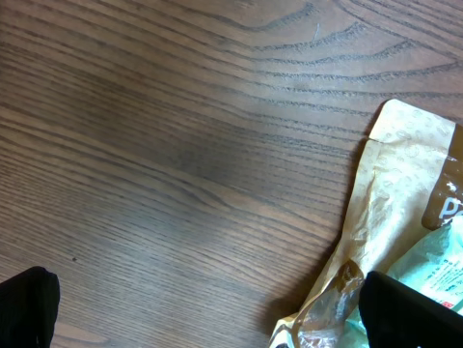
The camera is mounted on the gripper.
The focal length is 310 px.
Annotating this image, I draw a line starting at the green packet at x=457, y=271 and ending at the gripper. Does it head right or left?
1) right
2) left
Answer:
2
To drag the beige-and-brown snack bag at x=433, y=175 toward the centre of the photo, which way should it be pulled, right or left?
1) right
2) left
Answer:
2
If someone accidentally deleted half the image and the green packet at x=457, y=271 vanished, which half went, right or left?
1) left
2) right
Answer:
2
